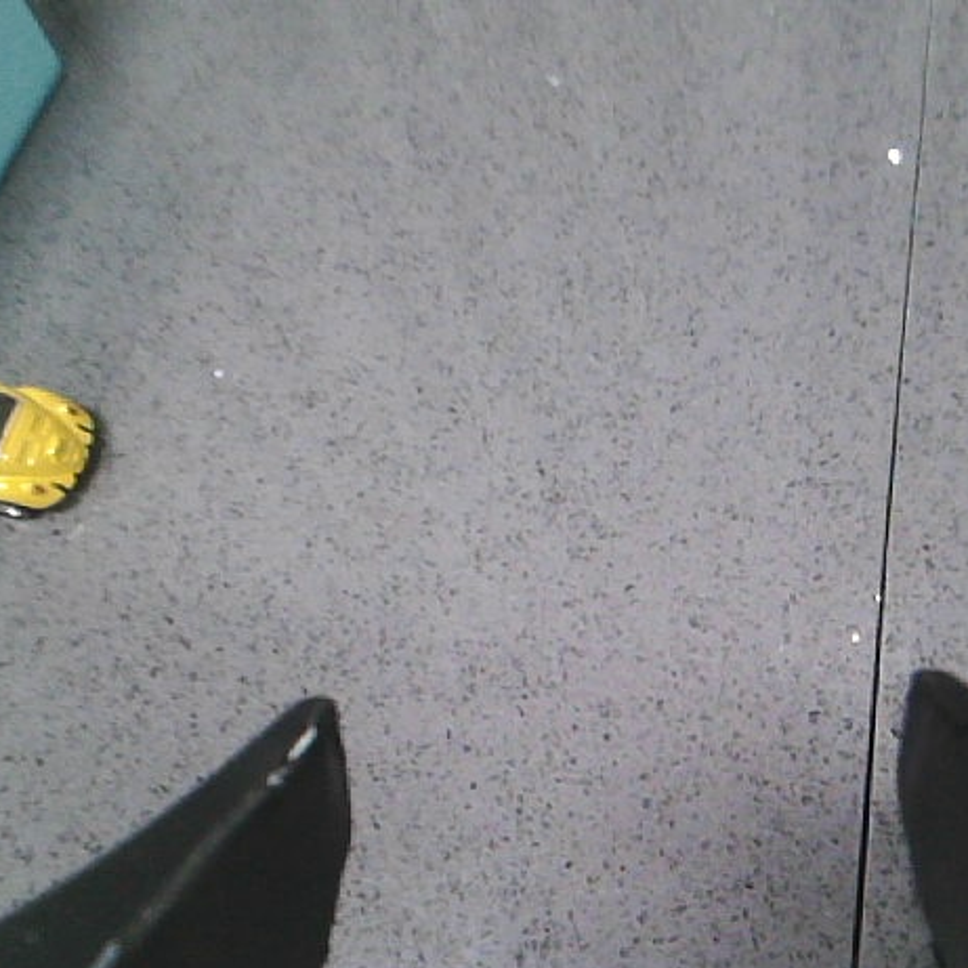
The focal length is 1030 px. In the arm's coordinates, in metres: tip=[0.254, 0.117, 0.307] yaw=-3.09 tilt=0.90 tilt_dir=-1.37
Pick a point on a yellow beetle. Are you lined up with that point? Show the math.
Yellow beetle: pixel (19, 442)
Where the gripper would land if lowered vertically: (778, 949)
Offset right in the picture: about -0.247 m
Offset up in the picture: about 0.168 m
Picture right, in the arm's axes = (cos(yaw), sin(yaw)) = (cos(-3.09), sin(-3.09)) = (-0.999, -0.052)
Picture up, in the arm's axes = (-sin(yaw), cos(yaw)) = (0.052, -0.999)
Move = offset right * picture right + offset up * picture up = -0.247 * (-0.999, -0.052) + 0.168 * (0.052, -0.999) = (0.255, -0.155) m
New position = tip + move = (0.254, 0.117) + (0.255, -0.155) = (0.509, -0.038) m
Distance to move = sqrt(0.255^2 + (-0.155)^2) = 0.298 m
Lined up (within 0.02 m)? 0.298 >= 0.02, so no
